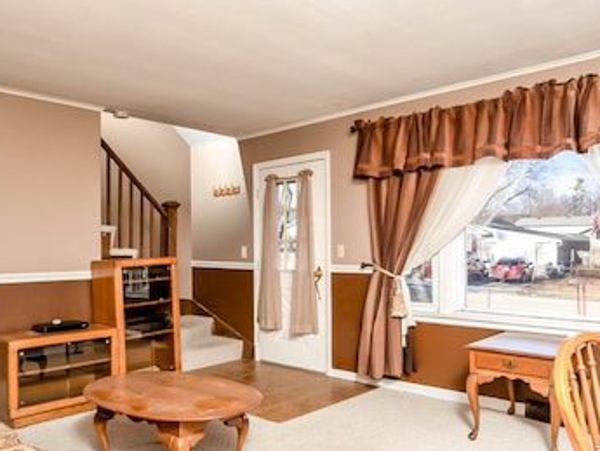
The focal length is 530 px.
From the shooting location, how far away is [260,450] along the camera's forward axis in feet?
9.90

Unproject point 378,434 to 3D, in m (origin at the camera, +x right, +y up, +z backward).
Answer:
(0.50, -1.32, -3.26)

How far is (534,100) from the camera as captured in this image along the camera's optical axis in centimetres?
348

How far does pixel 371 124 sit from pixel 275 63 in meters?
1.22

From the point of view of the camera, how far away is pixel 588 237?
3.44 metres

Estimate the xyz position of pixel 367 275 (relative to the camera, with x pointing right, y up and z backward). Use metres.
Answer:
(0.58, -0.44, -4.49)

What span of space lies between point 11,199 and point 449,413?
353cm

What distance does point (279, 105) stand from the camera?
4477 mm

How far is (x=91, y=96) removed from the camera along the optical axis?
4.21 metres

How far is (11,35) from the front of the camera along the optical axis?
3.01m

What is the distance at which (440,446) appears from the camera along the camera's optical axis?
303 cm

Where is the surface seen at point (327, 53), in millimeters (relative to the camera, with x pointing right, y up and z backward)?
(175, 1045, -3290)

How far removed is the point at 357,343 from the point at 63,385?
2.33 meters

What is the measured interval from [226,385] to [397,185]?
214 centimetres

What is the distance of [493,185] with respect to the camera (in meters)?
3.70

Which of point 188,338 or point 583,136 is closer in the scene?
point 583,136

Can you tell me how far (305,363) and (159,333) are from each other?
139 cm

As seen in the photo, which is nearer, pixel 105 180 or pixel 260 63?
pixel 260 63

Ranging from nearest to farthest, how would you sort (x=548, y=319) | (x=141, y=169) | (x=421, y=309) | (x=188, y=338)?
(x=548, y=319) < (x=421, y=309) < (x=188, y=338) < (x=141, y=169)

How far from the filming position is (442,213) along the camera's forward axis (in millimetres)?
3950

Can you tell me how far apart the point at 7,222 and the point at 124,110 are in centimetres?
135

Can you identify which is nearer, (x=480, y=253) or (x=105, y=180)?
(x=480, y=253)

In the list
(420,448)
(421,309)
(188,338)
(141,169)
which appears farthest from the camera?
(141,169)
